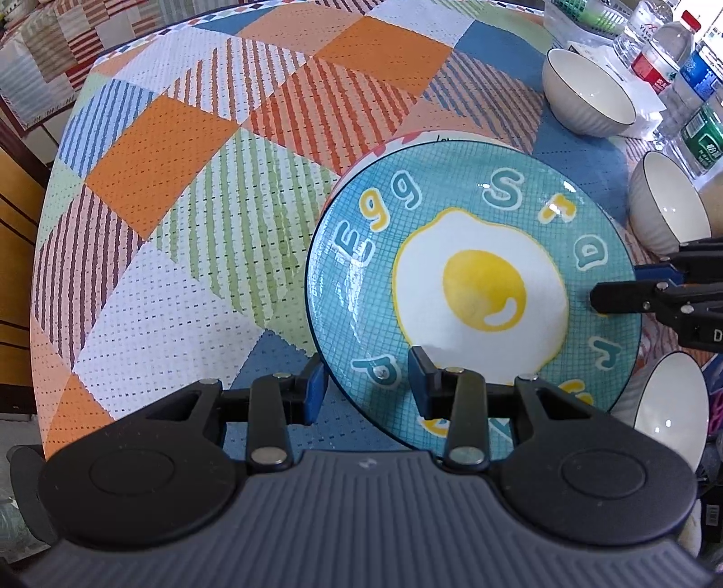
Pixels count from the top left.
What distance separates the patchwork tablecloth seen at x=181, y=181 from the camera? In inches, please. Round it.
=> ~9 inches
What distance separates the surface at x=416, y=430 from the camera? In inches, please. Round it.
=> ~5 inches
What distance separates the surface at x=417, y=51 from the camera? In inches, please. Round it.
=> ~12 inches
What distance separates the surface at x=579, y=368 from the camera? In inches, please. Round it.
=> ~6 inches
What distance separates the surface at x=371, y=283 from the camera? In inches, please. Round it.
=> ~7 inches
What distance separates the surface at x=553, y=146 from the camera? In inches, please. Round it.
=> ~11 inches
